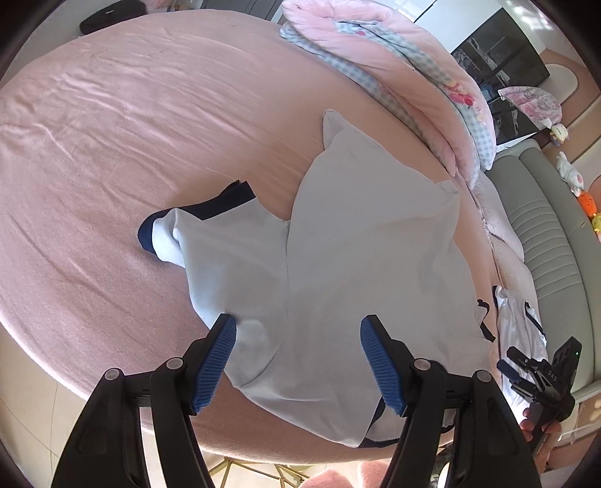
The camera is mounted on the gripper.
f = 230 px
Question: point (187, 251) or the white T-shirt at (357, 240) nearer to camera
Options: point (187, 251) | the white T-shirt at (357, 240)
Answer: point (187, 251)

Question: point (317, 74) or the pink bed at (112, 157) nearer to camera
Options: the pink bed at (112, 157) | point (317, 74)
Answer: the pink bed at (112, 157)

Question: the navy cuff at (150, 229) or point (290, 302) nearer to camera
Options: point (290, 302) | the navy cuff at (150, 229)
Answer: the navy cuff at (150, 229)

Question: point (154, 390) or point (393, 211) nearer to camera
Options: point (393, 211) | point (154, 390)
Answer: point (154, 390)

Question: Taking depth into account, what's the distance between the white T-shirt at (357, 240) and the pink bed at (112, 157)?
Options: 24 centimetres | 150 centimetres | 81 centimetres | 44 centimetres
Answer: 24 centimetres

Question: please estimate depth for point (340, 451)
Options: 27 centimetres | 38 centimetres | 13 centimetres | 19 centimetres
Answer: 13 centimetres

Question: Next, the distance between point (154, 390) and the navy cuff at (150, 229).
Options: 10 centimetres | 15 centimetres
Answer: 10 centimetres

